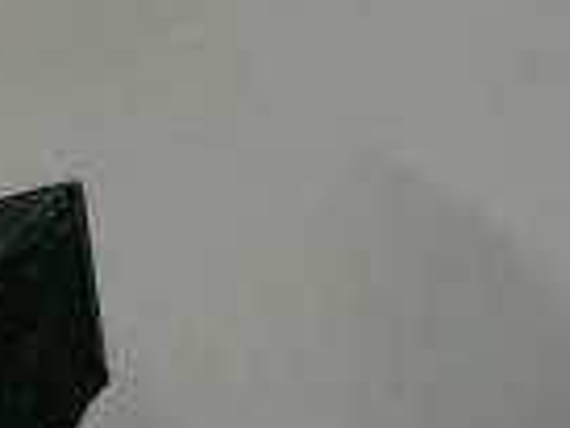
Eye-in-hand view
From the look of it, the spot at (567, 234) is 0.142 metres from the camera.
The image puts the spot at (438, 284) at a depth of 0.145 metres.
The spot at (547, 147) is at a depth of 0.151 metres.
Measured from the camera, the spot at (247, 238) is 0.161 metres away.
